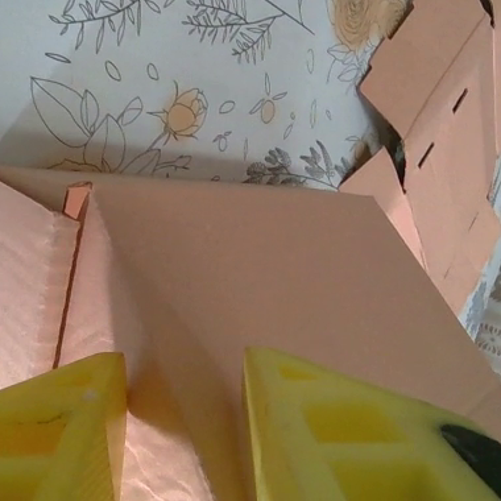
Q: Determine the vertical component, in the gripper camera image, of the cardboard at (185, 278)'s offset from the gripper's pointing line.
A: The tool-frame vertical offset from the gripper line to the cardboard at (185, 278) comes out to 0.6 centimetres up.
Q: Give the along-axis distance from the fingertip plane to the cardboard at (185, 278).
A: For the fingertips to be even with the cardboard at (185, 278), the arm must advance 2.2 centimetres.
